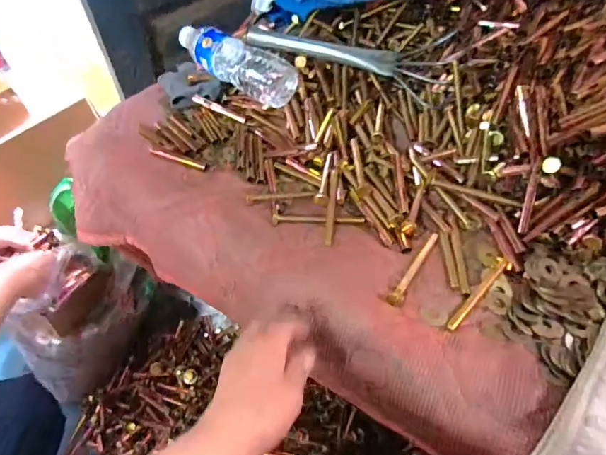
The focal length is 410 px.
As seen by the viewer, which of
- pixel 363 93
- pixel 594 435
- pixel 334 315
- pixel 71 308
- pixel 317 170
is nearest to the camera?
pixel 594 435

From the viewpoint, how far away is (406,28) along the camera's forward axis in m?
0.641

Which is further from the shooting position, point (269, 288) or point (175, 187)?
point (175, 187)

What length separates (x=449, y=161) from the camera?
51.8cm

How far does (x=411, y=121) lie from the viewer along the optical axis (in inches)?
23.31

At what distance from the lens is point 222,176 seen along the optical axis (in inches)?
20.48

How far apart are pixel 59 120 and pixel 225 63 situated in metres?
0.384

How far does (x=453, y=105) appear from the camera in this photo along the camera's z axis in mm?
520

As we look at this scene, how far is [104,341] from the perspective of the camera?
0.755m

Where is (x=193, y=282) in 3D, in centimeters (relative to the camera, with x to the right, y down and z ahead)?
(-14.2, 7.1, 51.7)

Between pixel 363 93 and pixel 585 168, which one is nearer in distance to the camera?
pixel 585 168

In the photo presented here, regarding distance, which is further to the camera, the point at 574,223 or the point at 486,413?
the point at 574,223

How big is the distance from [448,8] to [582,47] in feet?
0.663

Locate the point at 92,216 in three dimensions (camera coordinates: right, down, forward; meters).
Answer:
(-0.328, -0.016, 0.614)

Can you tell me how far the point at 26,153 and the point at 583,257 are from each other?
86.8 centimetres

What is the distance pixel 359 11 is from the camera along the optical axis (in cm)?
65.1

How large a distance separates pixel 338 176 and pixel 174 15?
20.65 inches

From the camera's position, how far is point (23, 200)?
0.760 metres

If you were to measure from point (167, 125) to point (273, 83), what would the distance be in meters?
0.164

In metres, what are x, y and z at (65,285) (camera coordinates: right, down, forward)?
(-0.432, 0.105, 0.714)

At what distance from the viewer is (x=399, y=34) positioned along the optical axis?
25.42 inches

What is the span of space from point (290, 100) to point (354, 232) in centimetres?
24.0

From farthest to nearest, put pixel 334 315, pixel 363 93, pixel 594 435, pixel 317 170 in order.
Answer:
pixel 363 93, pixel 317 170, pixel 334 315, pixel 594 435
